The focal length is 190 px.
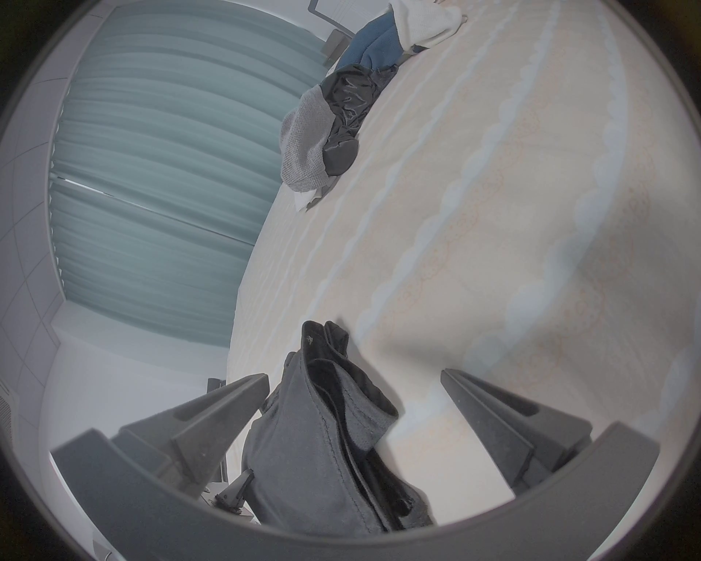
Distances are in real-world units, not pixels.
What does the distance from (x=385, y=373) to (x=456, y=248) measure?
0.296ft

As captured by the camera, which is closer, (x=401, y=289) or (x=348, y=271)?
(x=401, y=289)

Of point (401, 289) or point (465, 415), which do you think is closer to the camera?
point (465, 415)

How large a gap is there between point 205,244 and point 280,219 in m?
1.265

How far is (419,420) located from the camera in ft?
0.290

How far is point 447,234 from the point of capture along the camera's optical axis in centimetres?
10.8

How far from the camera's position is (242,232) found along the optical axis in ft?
4.738

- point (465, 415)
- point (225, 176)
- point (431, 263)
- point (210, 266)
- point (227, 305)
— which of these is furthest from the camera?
point (227, 305)

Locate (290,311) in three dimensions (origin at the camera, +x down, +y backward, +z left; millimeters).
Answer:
(47, -284, 91)

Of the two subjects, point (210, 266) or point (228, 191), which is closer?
point (228, 191)

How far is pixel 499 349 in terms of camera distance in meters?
0.069

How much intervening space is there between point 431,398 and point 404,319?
0.050 meters

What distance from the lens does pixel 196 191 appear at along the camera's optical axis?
111.3 cm

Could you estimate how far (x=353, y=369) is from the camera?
12.9 cm

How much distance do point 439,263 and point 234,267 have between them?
6.145 ft

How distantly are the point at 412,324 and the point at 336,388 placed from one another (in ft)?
0.216

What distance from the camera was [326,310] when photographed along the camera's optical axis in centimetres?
19.7

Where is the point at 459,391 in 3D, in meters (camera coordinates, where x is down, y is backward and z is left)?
(0.048, -0.069, -0.048)

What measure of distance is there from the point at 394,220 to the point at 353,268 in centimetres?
5.9

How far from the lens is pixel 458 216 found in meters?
0.104

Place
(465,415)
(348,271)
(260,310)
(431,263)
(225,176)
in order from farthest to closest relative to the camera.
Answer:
1. (225,176)
2. (260,310)
3. (348,271)
4. (431,263)
5. (465,415)

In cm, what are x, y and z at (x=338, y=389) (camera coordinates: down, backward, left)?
(7.1, -11.5, 0.7)

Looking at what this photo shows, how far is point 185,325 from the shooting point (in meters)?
1.779
